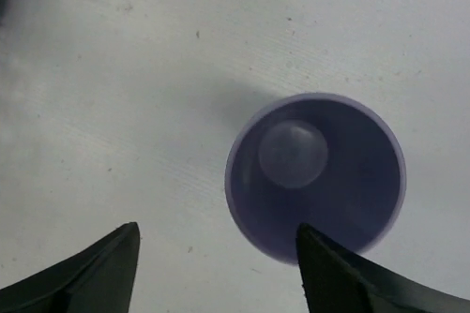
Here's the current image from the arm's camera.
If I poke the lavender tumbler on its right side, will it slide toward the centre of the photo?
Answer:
yes
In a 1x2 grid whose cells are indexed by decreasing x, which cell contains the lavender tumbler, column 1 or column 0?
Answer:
column 0
